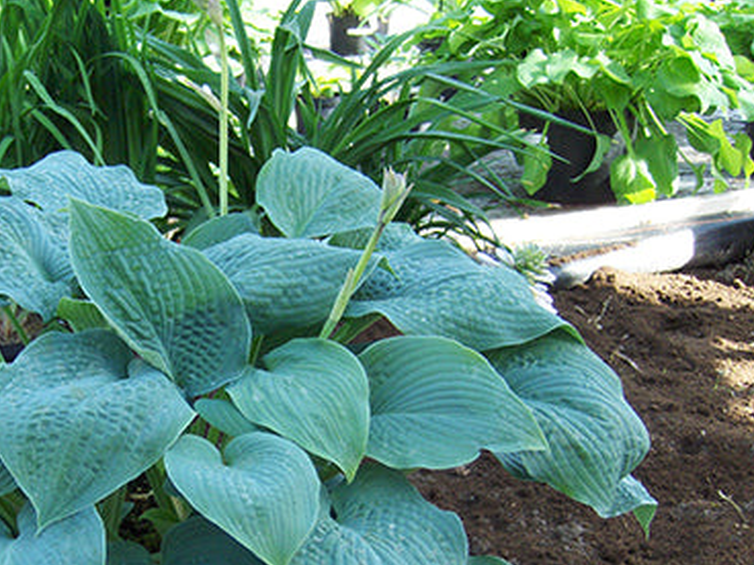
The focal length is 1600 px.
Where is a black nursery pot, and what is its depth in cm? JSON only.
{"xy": [576, 160], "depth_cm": 309.7}
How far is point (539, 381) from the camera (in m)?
1.40
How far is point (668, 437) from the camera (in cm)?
213.3
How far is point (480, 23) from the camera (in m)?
2.94
